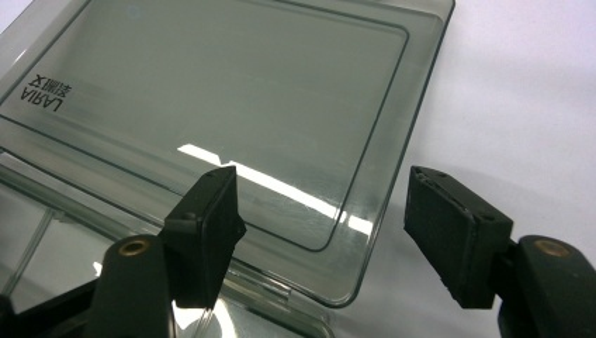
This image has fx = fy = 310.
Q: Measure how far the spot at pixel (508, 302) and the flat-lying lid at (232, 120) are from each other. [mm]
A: 122 mm or so.
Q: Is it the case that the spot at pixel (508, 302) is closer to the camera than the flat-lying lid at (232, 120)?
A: Yes
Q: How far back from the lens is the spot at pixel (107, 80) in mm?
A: Its depth is about 165 mm.
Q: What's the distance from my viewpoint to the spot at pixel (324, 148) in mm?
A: Looks like 135 mm.
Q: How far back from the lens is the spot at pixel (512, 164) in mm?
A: Maybe 121 mm.
